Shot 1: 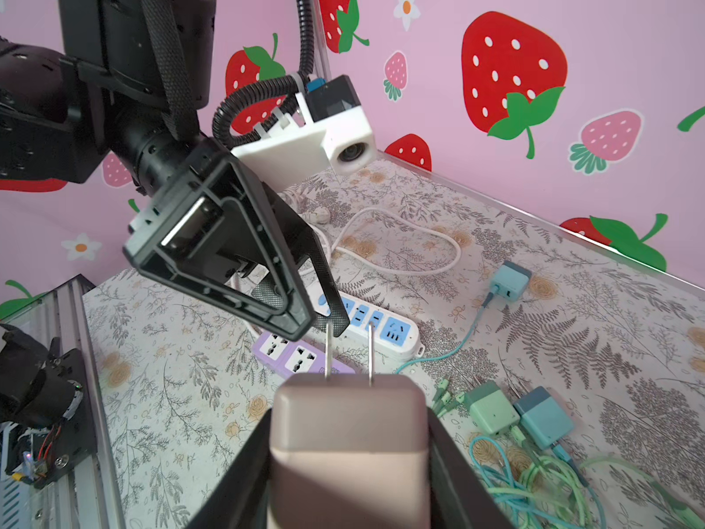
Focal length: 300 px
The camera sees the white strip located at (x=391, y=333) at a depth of 41 centimetres.
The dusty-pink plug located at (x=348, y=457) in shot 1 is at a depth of 7 centimetres.
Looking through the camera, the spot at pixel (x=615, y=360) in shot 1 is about 37 centimetres away.
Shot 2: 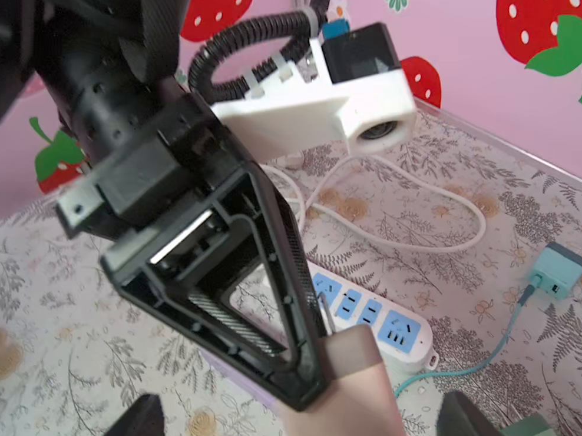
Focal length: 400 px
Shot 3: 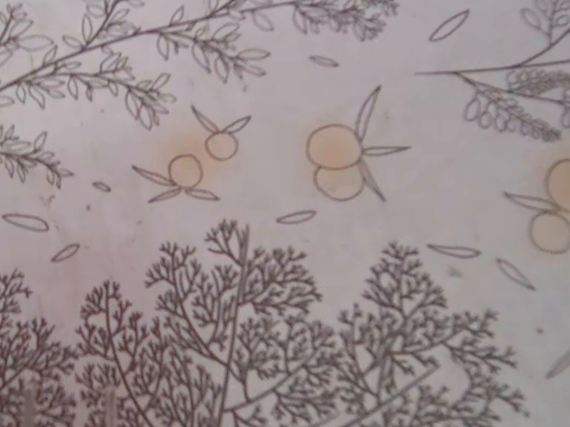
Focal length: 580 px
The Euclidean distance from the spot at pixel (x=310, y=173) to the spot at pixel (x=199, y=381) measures 5 centimetres.
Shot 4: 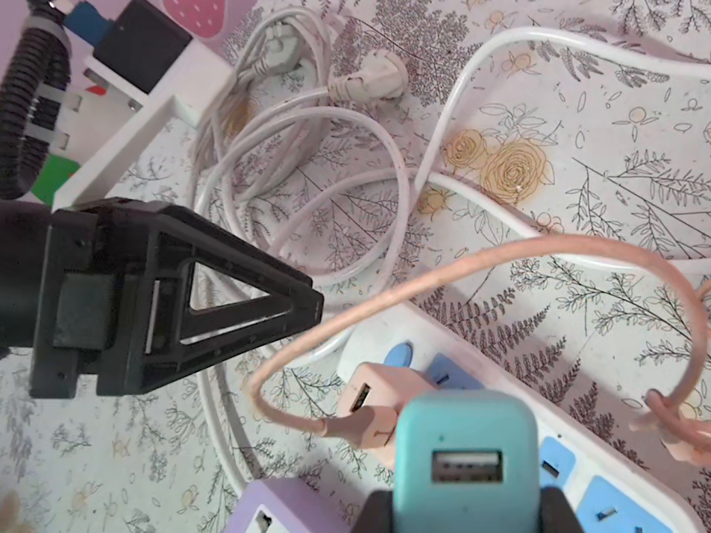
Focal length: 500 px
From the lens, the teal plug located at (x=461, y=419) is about 9 centimetres away.
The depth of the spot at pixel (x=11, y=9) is 52 centimetres.
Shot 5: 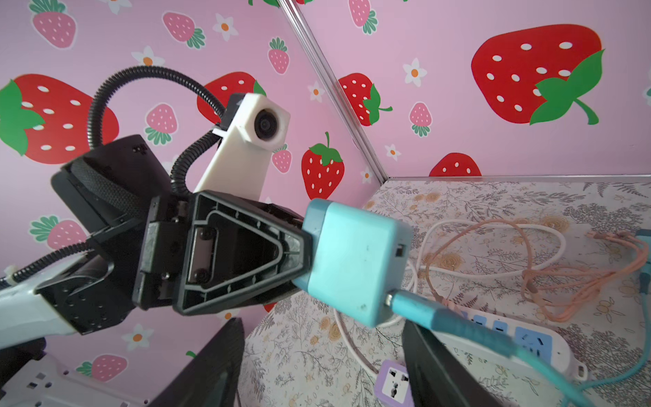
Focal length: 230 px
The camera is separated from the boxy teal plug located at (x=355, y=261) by 9 centimetres.
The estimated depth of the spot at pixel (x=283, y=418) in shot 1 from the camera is 8 centimetres.
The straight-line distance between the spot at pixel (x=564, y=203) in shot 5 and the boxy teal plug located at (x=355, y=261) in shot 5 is 52 centimetres.
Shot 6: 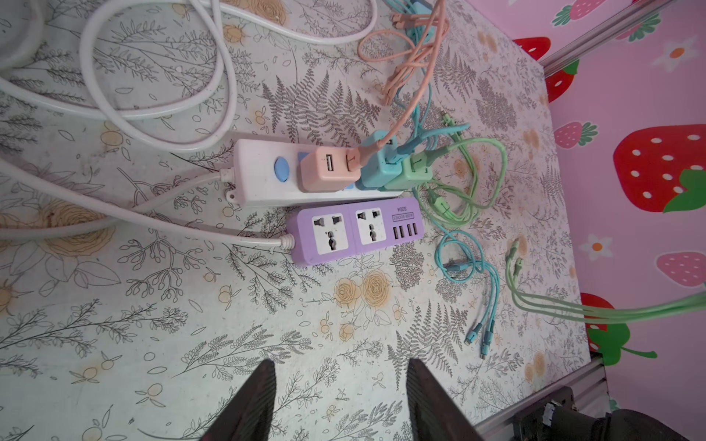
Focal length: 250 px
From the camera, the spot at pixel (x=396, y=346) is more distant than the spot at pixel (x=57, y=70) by 12 centimetres.
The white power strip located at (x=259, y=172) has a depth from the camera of 21 centimetres.
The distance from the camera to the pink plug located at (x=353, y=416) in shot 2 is 14 centimetres.
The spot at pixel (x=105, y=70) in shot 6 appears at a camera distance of 19 centimetres.
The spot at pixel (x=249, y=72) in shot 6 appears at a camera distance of 25 centimetres.
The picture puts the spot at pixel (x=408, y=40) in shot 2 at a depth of 67 centimetres.
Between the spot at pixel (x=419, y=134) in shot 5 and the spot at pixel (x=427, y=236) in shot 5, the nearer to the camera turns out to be the spot at pixel (x=427, y=236) in shot 5.
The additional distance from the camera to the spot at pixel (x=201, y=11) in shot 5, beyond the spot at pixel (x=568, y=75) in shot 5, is 21 centimetres.
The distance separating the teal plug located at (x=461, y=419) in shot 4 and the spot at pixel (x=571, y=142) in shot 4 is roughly 23 centimetres.
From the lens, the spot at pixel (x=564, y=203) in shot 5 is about 41 centimetres away.
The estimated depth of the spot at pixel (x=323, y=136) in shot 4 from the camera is 41 centimetres.
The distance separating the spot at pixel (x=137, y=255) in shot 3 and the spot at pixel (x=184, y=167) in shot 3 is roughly 2 centimetres.
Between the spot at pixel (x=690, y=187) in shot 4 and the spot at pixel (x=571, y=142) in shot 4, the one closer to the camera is the spot at pixel (x=690, y=187) in shot 4.
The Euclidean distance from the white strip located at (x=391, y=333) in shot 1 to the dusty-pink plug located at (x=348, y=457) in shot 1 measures 35 centimetres.
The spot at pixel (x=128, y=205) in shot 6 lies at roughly 19 centimetres from the camera.
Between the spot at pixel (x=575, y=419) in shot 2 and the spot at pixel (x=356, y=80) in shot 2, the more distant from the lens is the spot at pixel (x=575, y=419) in shot 2.
